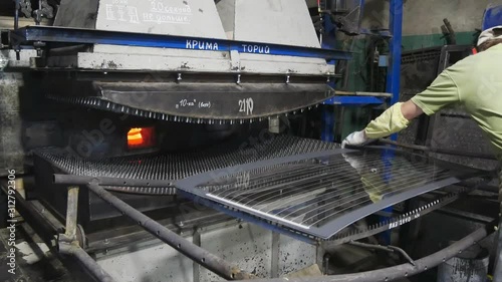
Question: Is the white work glove at (356, 139) nearer the camera than the spot at (467, 97), or is it the reverse? Answer in a sentence.
Answer: Measured from the camera, the closer of the white work glove at (356, 139) and the spot at (467, 97) is the spot at (467, 97).

Question: Which of the two, the spot at (42, 79) or the spot at (101, 10), is further from the camera? Answer in a sentence.
Answer: Of the two, the spot at (42, 79) and the spot at (101, 10), the farther is the spot at (42, 79).

Question: Range to the spot at (13, 123)? A rough figure will do. Answer in a sentence.
Answer: Relative to the camera, the spot at (13, 123) sits at a depth of 302 cm.

